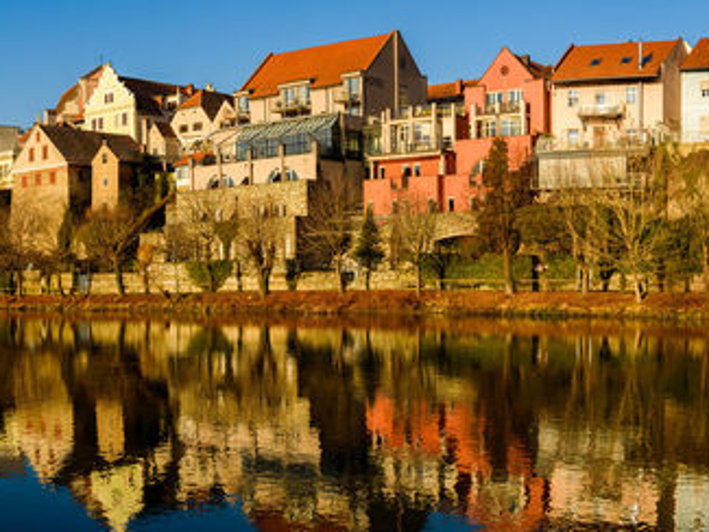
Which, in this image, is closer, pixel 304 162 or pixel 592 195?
pixel 592 195

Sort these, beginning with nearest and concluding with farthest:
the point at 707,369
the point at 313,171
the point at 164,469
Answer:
the point at 164,469
the point at 707,369
the point at 313,171

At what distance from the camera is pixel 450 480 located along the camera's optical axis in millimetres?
18321

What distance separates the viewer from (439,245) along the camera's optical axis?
62.9 meters

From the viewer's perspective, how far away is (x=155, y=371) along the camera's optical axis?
34.3 metres

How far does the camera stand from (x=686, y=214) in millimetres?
54099

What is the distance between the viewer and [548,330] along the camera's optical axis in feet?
152

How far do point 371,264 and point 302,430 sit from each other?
133 feet

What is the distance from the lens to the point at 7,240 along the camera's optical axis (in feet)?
244

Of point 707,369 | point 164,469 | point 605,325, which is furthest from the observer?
point 605,325

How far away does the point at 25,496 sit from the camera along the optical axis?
1834 cm

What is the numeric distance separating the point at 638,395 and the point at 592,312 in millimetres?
25960

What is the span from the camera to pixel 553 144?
210 ft

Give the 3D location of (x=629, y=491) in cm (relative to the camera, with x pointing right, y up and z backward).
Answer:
(451, -371, -1716)

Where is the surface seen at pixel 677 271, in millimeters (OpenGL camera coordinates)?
(16254, -281, -52880)

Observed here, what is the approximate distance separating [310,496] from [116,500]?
3.34m

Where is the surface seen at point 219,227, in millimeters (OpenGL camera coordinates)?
(-8856, 2495, -67974)

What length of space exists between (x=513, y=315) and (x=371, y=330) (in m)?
9.71

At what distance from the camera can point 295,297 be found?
205ft

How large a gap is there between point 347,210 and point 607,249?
20073mm

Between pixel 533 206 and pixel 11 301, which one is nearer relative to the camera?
pixel 533 206

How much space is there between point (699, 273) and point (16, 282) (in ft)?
159

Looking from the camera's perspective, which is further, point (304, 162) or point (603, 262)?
point (304, 162)
